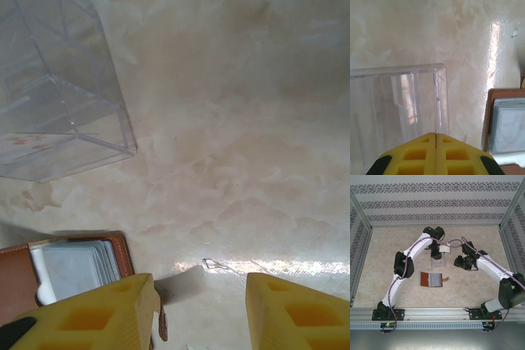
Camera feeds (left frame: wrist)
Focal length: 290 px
| point (238, 103) z-depth (centimetres) | 16.3 |
| point (184, 17) compared to point (145, 280), nearer | point (145, 280) |
| camera range to point (299, 302) (centimetres) | 6.7 |
| camera-to-point (108, 177) distance (centimetres) | 21.8 |
| point (230, 278) depth value (centimetres) | 18.8 |
| point (106, 279) range from camera (centimetres) | 22.4 |
| point (238, 103) / point (184, 17) distance (centimetres) | 6.0 |
| point (106, 279) → point (299, 302) length (centimetres) | 18.4 |
